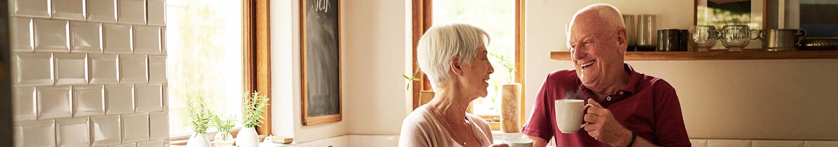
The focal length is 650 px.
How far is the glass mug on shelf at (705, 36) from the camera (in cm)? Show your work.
Edges: (688, 38), (719, 38)
Actual size ≈ 13.7 cm
Size in the image = 719 - 688 = 31 px
Depth = focal length × actual size / size in the image = 650 × 13.7 / 31 = 287.3 cm
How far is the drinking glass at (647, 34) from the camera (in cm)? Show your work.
Edges: (646, 14), (646, 51)
Actual size ≈ 17.0 cm
Size in the image = 51 - 14 = 37 px
Depth = focal length × actual size / size in the image = 650 × 17.0 / 37 = 298.6 cm
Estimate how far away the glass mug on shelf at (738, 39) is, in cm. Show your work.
Edges: (719, 38), (755, 38)
Actual size ≈ 15.7 cm
Size in the image = 755 - 719 = 36 px
Depth = focal length × actual size / size in the image = 650 × 15.7 / 36 = 283.5 cm
